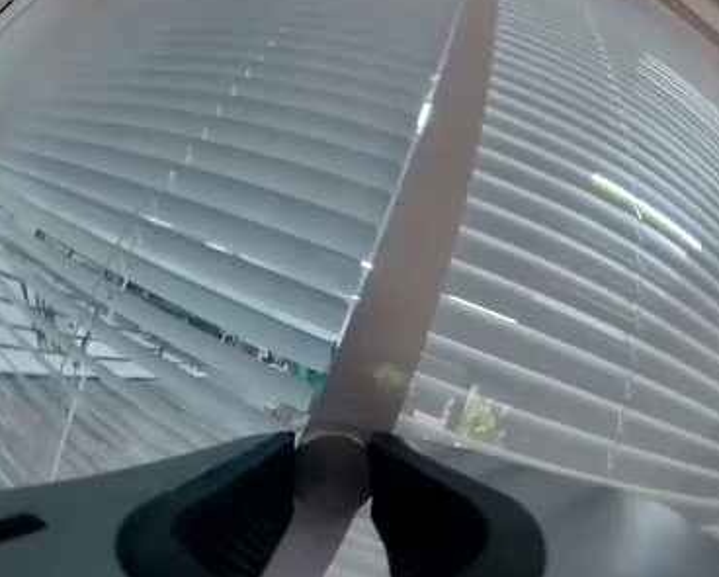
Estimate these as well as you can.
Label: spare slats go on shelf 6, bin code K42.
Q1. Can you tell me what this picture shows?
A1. It shows a close view of slatted window blinds on either side of a pale upright strip, with my dark gripper fingers at the bottom.

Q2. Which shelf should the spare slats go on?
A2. The spare slats should go on shelf 6.

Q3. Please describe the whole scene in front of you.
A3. Two sets of horizontal blinds fill most of the view, with a pale strip running up between them. Bits of the outdoors show through gaps in the left-hand blinds, and bright streaks appear on the right. My two dark gripper fingers are at the bottom, with a round grey thing between them.

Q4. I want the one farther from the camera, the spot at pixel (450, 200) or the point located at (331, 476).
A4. The spot at pixel (450, 200), I'd say.

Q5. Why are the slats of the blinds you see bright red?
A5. They aren't red; they're pale grey.

